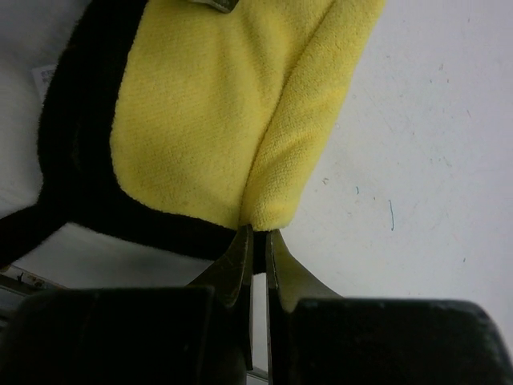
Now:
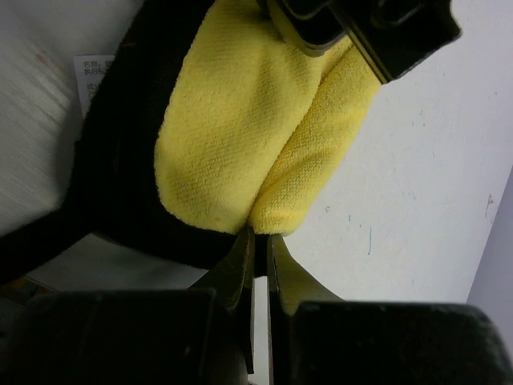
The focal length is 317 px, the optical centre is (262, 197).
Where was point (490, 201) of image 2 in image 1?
out of view
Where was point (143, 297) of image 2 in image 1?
on the gripper
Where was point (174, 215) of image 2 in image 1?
[137, 194]
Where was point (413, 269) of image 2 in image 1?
[462, 246]
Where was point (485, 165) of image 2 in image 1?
out of view
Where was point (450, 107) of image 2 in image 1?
[486, 57]
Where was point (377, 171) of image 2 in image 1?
[387, 137]
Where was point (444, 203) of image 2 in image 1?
[497, 169]
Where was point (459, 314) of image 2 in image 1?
on the gripper
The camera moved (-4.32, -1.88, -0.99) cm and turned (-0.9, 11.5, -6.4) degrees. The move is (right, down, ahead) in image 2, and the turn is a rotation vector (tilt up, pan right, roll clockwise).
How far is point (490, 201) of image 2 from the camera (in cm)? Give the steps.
Match in image 1: out of view, so can't triangulate
Depth ≈ 59.9 cm
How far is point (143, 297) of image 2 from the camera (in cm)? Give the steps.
Match in image 1: it moves with the camera, so can't triangulate
Depth ≈ 3.4 cm
